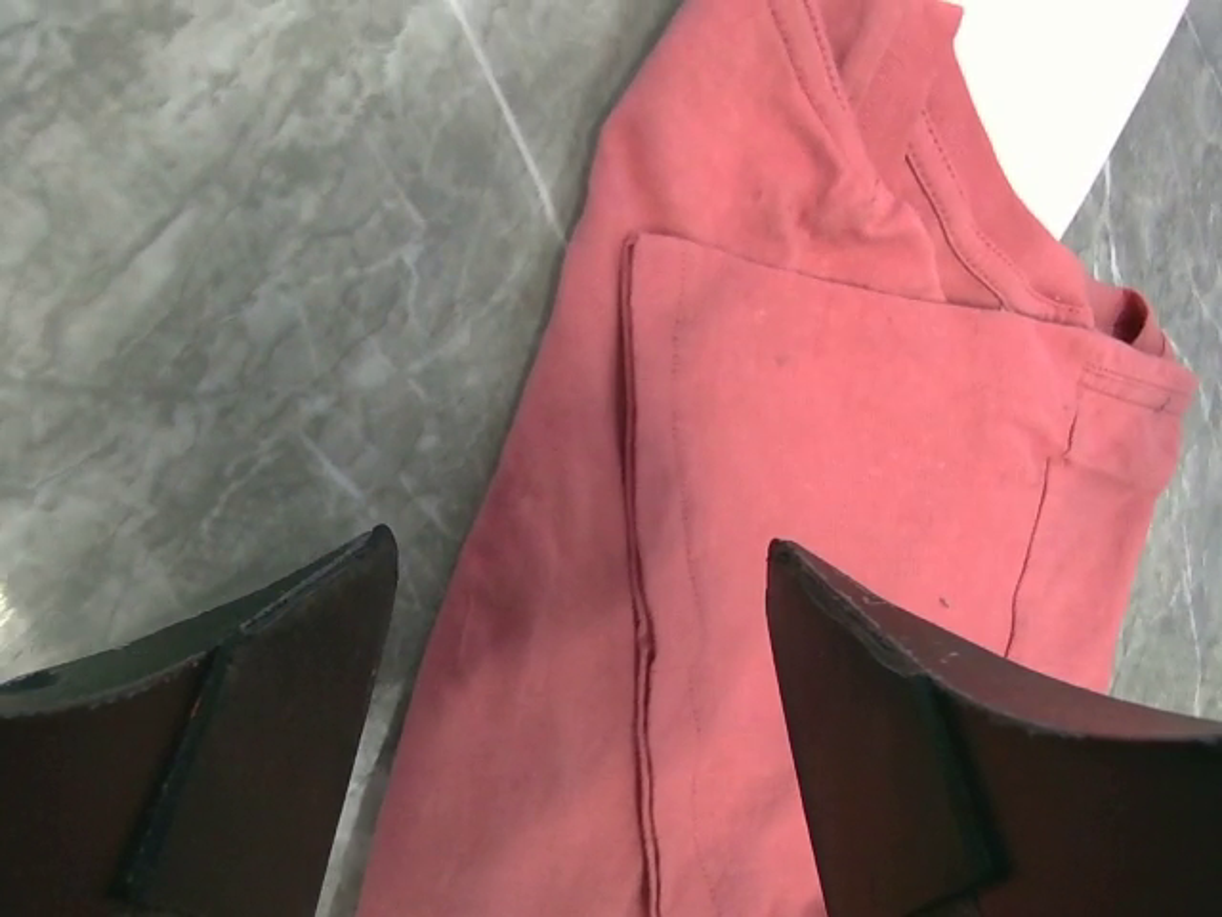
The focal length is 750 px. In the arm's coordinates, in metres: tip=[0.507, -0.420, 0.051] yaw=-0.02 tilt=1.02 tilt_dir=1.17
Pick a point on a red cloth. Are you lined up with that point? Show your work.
Red cloth: pixel (821, 339)
Going straight down, the gripper lands at: (534, 544)
Gap right in the image ≈ 0.081 m
Gap up in the image ≈ 0.055 m
Image right, in the arm's axes = (cos(yaw), sin(yaw)) = (cos(-0.02), sin(-0.02)) = (1.000, -0.020)
Image up, in the arm's axes = (-sin(yaw), cos(yaw)) = (0.020, 1.000)
Move = gap right * image right + gap up * image up = 0.081 * (1.000, -0.020) + 0.055 * (0.020, 1.000) = (0.082, 0.053) m
Goal = tip + move = (0.507, -0.420) + (0.082, 0.053) = (0.589, -0.367) m
Distance to move = sqrt(0.082^2 + 0.053^2) = 0.098 m
Lined up (within 0.02 m)? 0.098 >= 0.02, so no
